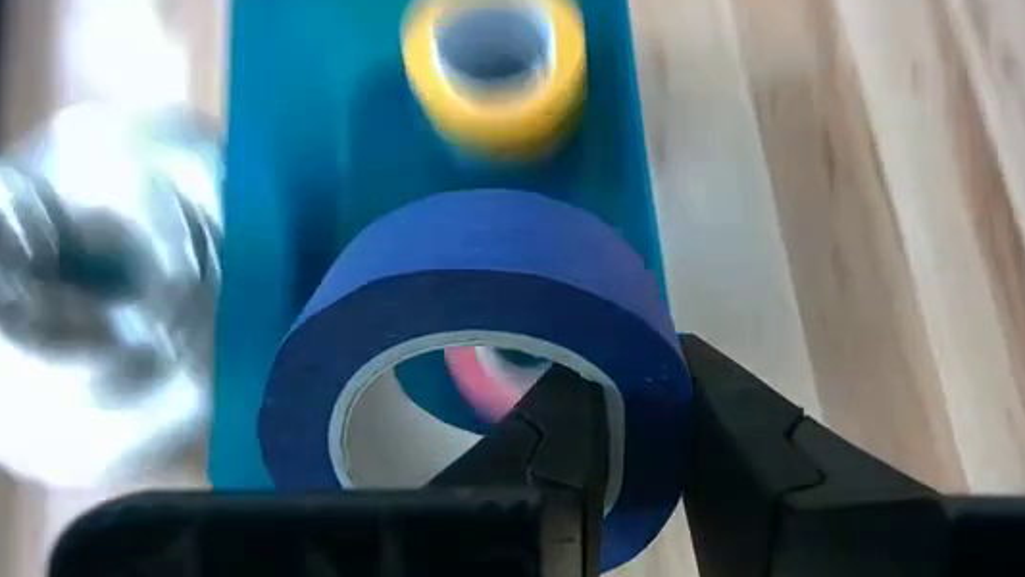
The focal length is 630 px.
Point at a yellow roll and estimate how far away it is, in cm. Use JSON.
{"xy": [495, 47], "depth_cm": 21.2}
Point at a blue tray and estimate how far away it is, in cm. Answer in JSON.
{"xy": [337, 154], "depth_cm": 24.9}
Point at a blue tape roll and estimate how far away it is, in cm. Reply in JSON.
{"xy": [491, 260], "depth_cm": 7.7}
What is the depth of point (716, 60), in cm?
25.5
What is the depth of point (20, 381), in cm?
19.8
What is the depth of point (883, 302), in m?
0.229
